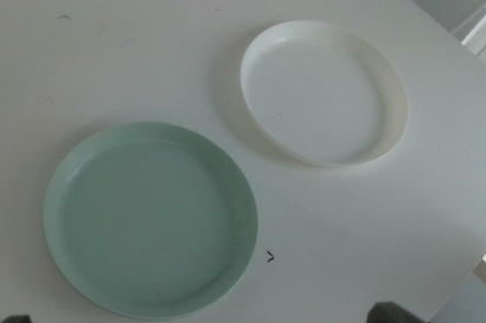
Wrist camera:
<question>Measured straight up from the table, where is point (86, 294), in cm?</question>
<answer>It's 2.3 cm up.</answer>
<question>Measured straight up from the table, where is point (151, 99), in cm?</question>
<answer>Its height is 0.0 cm.</answer>
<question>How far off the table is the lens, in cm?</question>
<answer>It's 44.1 cm up.</answer>
